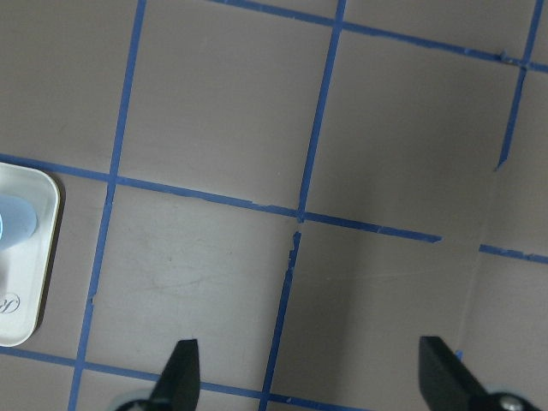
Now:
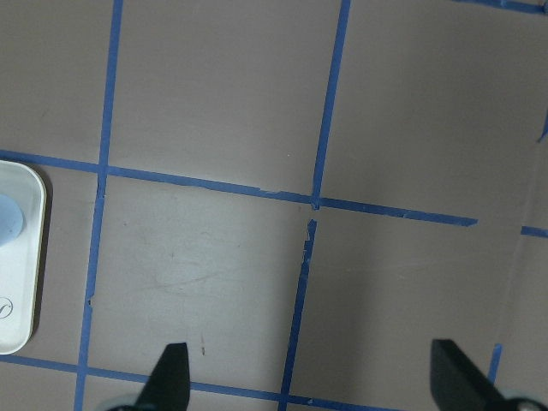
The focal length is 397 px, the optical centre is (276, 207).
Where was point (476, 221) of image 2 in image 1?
[441, 238]
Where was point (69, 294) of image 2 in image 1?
[73, 292]
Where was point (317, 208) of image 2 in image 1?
[302, 221]
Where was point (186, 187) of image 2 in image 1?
[186, 198]
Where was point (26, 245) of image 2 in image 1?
[37, 245]
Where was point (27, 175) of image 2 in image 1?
[44, 181]
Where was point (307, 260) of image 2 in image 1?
[291, 268]
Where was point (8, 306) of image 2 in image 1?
[15, 301]
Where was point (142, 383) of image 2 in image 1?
[137, 378]
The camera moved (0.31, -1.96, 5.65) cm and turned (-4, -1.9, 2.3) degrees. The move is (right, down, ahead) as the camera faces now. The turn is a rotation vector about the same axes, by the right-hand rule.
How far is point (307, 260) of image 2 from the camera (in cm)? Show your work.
Match in image 1: (291, 268)
Lens distortion: small
With the camera's turn undone = (291, 268) rotated by (4, 1.9, -2.3) degrees = (306, 239)
Disparity in y = 239 - 260 = -21 px
Pixels from centre = 239 - 207 = 32 px
Depth = (focal length * move down - pixels from centre * move ahead) / disparity = (397 * (-1.96) - 32 * 5.65) / (-21) = (-778.12 - 180.8) / (-21) = -958.92 / (-21) = 45.7 cm
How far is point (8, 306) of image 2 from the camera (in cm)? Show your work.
Match in image 1: (15, 301)
Lens distortion: small
With the camera's turn undone = (15, 301) rotated by (4, 1.9, -2.3) degrees = (40, 280)
Disparity in x = 40 - 8 = 32 px
Pixels from centre = 40 - 276 = -236 px
Depth = (focal length * move right - pixels from centre * move ahead) / disparity = (397 * 0.31 - (-236) * 5.65) / 32 = (123.07 - (-1333.4)) / 32 = 1456.47 / 32 = 45.5 cm
